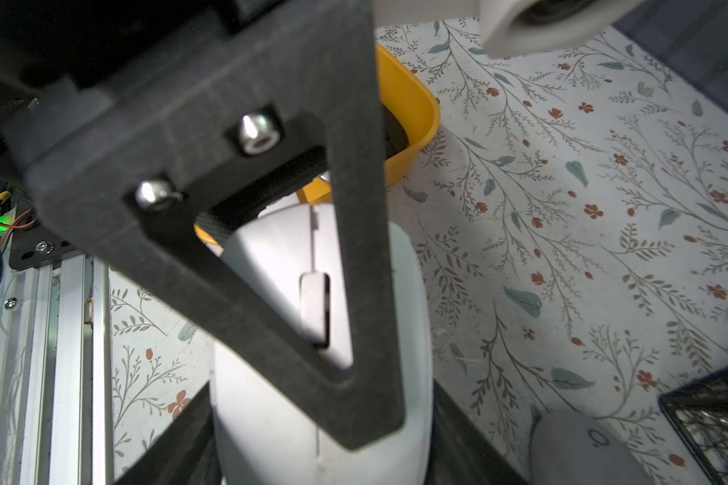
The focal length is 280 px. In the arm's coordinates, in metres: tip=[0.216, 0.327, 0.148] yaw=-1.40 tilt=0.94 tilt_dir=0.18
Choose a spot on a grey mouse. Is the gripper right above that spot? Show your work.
Grey mouse: at (577, 452)
Spot straight below the gripper: (329, 388)
Error right in the picture ≈ 0.161 m
Error up in the picture ≈ -0.032 m
Picture right, in the arm's axes = (cos(yaw), sin(yaw)) = (cos(-1.40), sin(-1.40)) = (0.170, -0.985)
Picture up, in the arm's axes = (-sin(yaw), cos(yaw)) = (0.985, 0.170)
Move = error right * picture right + error up * picture up = 0.161 * (0.170, -0.985) + (-0.032) * (0.985, 0.170) = (-0.004, -0.164) m
New position = tip + move = (0.216, 0.327) + (-0.004, -0.164) = (0.212, 0.163) m
Length of the move = sqrt((-0.004)^2 + (-0.164)^2) = 0.164 m
Lined up (within 0.02 m)? 0.164 >= 0.02, so no
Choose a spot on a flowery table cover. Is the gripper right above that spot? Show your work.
Flowery table cover: at (561, 205)
Spot straight below the gripper: (329, 388)
Error right in the picture ≈ 0.234 m
Error up in the picture ≈ 0.157 m
Picture right, in the arm's axes = (cos(yaw), sin(yaw)) = (cos(-1.40), sin(-1.40)) = (0.170, -0.985)
Picture up, in the arm's axes = (-sin(yaw), cos(yaw)) = (0.985, 0.170)
Move = error right * picture right + error up * picture up = 0.234 * (0.170, -0.985) + 0.157 * (0.985, 0.170) = (0.194, -0.204) m
New position = tip + move = (0.216, 0.327) + (0.194, -0.204) = (0.410, 0.123) m
Length of the move = sqrt(0.194^2 + (-0.204)^2) = 0.282 m
Lined up (within 0.02 m)? 0.282 >= 0.02, so no
